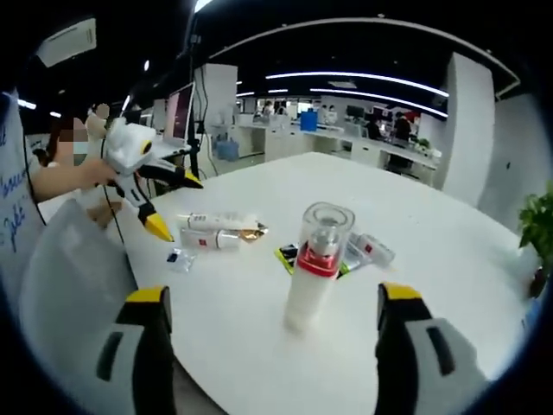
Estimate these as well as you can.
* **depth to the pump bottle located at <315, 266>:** 0.14 m
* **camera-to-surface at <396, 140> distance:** 2.96 m
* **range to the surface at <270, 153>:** 3.11 m
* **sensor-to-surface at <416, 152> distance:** 2.48 m
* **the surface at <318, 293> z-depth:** 0.15 m
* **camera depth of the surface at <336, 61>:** 3.20 m
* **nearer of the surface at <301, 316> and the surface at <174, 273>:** the surface at <301, 316>
